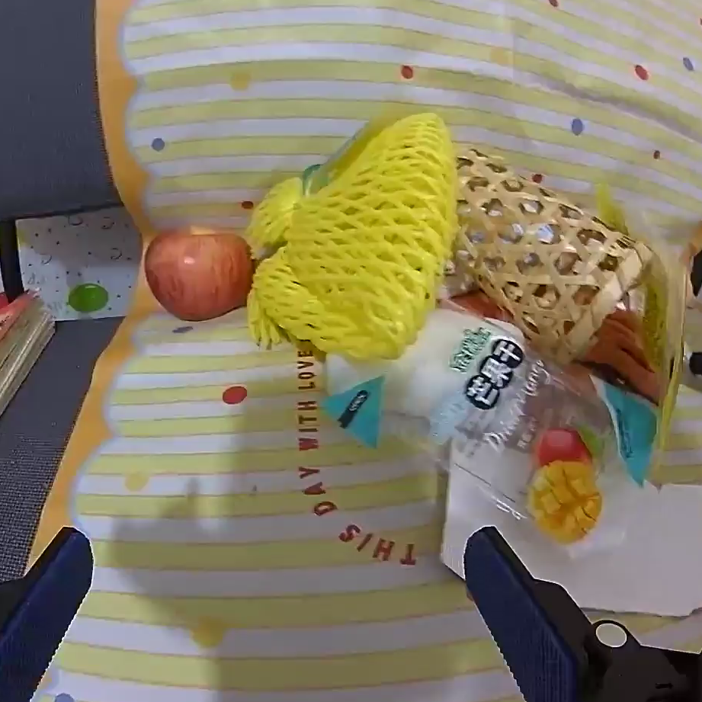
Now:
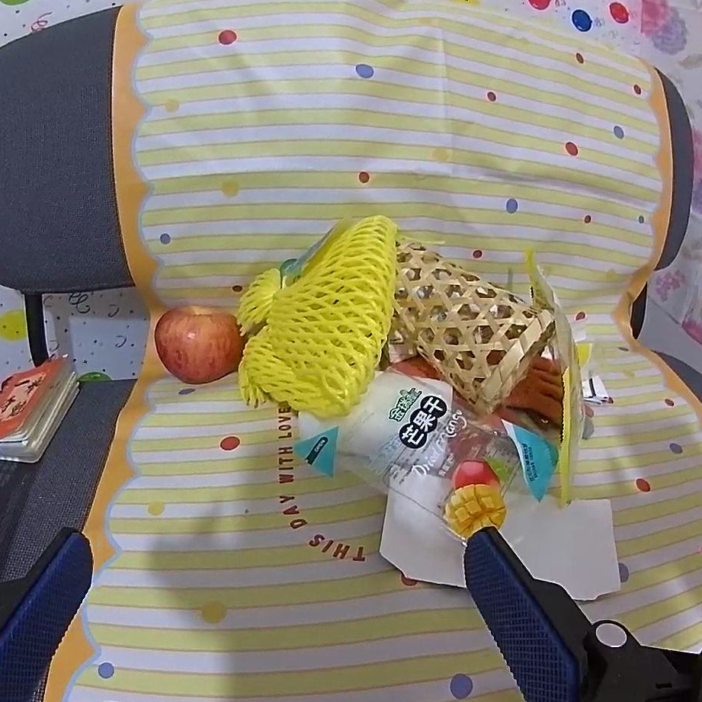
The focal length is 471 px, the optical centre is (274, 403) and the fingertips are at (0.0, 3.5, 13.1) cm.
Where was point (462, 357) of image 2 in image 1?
[541, 292]
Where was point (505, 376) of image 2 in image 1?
[599, 319]
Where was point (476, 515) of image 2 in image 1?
[567, 505]
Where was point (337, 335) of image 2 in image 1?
[385, 246]
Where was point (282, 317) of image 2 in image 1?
[306, 228]
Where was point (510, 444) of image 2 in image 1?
[601, 409]
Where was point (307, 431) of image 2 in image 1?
[338, 380]
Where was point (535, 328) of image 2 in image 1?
[634, 262]
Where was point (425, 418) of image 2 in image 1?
[498, 369]
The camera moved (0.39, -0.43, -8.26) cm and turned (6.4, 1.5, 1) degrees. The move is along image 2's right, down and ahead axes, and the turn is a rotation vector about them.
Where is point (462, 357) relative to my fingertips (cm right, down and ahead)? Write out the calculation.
Same point in image 1: (541, 292)
Lens distortion: too large to triangulate
Depth ≈ 30.2 cm
Right of the camera ≈ 12.8 cm
Down from the camera ≈ -3.2 cm
From the fingertips = (right, down, depth) − fingertips = (12.8, -3.2, 30.2) − (0.0, 3.5, 13.1) = (12.8, -6.7, 17.1) cm
If I closed now, would that point be between the fingertips? no
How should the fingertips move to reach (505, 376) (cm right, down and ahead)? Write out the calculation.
Same point in image 1: (599, 319)
Lens distortion: too large to triangulate
Depth ≈ 27.5 cm
Right of the camera ≈ 14.8 cm
Down from the camera ≈ -1.8 cm
From the fingertips = (right, down, depth) − fingertips = (14.8, -1.8, 27.5) − (0.0, 3.5, 13.1) = (14.8, -5.3, 14.4) cm
If I closed now, would that point be between the fingertips? no
